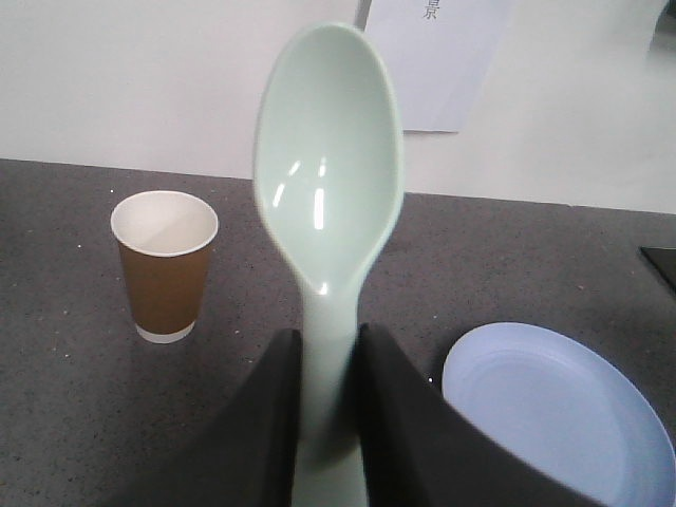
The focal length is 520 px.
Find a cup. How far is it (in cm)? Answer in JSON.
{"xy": [164, 265], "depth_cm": 42.8}
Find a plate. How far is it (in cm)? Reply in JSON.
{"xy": [560, 413], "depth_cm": 52.9}
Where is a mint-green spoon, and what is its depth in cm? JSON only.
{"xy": [330, 170], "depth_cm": 13.2}
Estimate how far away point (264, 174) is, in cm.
13.0
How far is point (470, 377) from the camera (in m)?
0.536
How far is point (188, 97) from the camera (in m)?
0.666
